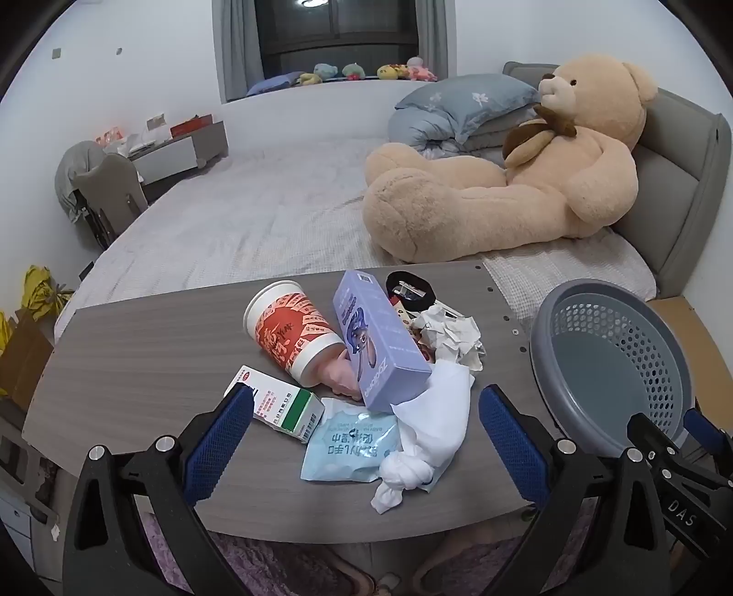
Query: What's the straight distance from the grey wooden table @ (x=138, y=358) over to the light blue wipes packet @ (x=351, y=447)?
1: 0.528 metres 2: 0.302 metres 3: 0.923 metres
Result: 2
Query: What's the straight distance from the lilac box @ (x=378, y=342) over to the spot at pixel (x=300, y=458)?
1: 0.026 metres 2: 0.116 metres 3: 0.054 metres 4: 0.012 metres
Result: 2
Query: What's the straight distance from the knotted white tissue @ (x=426, y=436) over to the spot at pixel (x=304, y=440)?
1: 0.036 metres 2: 0.093 metres 3: 0.058 metres
Result: 2
Query: What's the straight distance from the spot at pixel (x=391, y=352) over to the spot at pixel (x=198, y=239)?
1: 0.394 metres 2: 0.734 metres
Result: 2
Query: What's the straight distance from the spot at pixel (x=291, y=505) over to the spot at pixel (x=511, y=215)?
1: 0.208 metres 2: 0.602 metres 3: 0.354 metres 4: 0.122 metres
Result: 2
